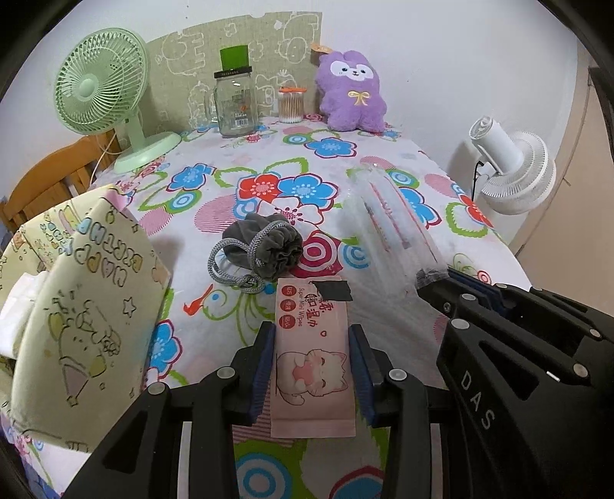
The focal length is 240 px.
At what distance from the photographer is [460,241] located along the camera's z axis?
0.209 meters

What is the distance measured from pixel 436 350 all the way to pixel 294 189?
216mm

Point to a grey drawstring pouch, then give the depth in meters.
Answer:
(268, 246), 0.154 meters

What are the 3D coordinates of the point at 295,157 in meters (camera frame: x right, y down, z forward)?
(-0.020, -0.160, 0.316)

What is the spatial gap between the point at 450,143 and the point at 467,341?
29.91 inches

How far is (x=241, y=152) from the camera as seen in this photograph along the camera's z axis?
0.338 metres

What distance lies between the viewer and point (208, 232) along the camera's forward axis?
21.5 cm

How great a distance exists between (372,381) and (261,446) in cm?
8.6

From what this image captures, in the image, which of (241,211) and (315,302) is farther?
(241,211)

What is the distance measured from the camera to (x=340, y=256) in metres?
0.194

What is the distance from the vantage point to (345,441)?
0.351ft

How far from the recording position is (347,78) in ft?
1.136

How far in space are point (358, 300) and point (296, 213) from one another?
11.0 centimetres

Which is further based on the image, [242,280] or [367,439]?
[242,280]

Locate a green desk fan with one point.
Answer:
(99,88)

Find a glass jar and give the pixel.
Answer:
(235,104)

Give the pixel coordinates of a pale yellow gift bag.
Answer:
[84,307]

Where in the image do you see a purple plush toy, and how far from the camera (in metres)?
(351, 92), 0.356 metres

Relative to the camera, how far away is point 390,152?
1.118ft

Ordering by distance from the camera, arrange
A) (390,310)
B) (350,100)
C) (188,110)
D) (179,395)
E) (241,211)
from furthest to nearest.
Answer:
1. (188,110)
2. (350,100)
3. (241,211)
4. (390,310)
5. (179,395)

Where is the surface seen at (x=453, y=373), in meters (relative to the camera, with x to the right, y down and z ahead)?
(0.048, 0.035, 0.063)

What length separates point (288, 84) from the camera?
428 mm
